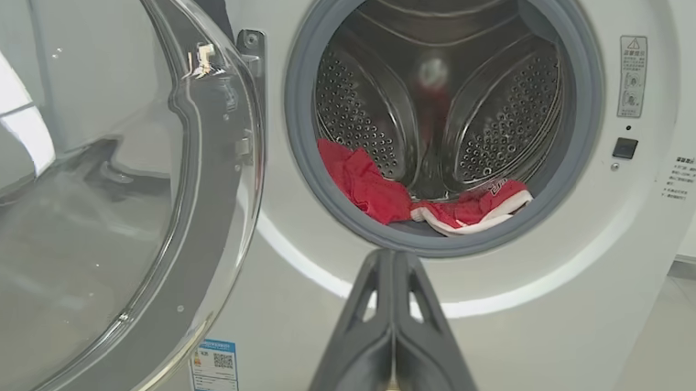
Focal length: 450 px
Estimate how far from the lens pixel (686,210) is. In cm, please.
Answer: 43.1
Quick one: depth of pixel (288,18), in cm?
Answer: 44.3
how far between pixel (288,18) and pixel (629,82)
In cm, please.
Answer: 33.6
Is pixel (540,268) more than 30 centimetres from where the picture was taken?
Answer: yes
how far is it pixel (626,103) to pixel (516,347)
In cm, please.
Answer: 31.3
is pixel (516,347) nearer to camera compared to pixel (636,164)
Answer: no
